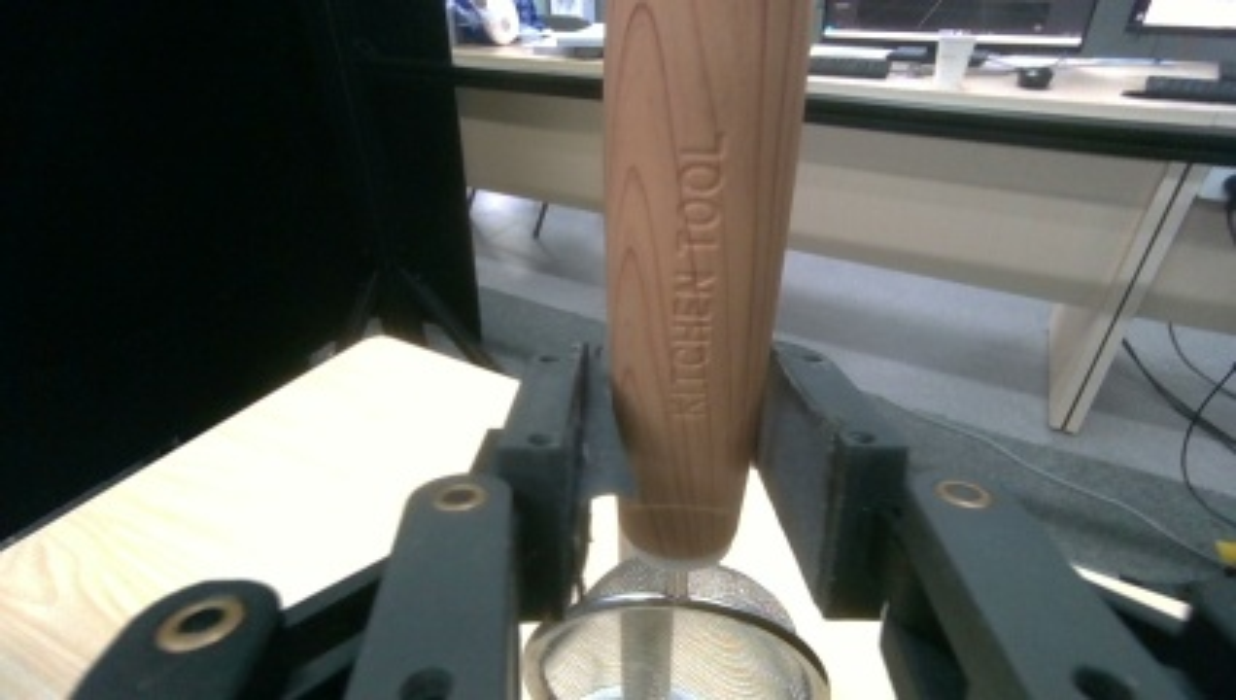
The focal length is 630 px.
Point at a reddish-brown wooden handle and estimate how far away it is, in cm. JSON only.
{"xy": [706, 56], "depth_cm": 7.4}
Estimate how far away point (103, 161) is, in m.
0.890
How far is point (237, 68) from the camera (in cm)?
102.2
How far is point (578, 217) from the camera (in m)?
2.346
